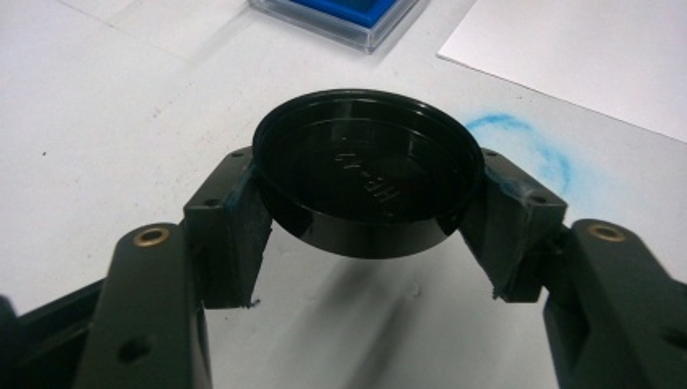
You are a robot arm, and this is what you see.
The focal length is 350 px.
> Pixel [208, 54] further away than the black lid at [368, 190]? Format: JSON
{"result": true}
> Find the depth of pixel [266, 336]. Use centimeters. Roughly is fine. Format: JSON
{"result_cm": 12}
> What distance separates pixel [357, 290] from pixel [208, 54]? Use centimeters. Roughly is fine. Format: JSON
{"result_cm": 15}
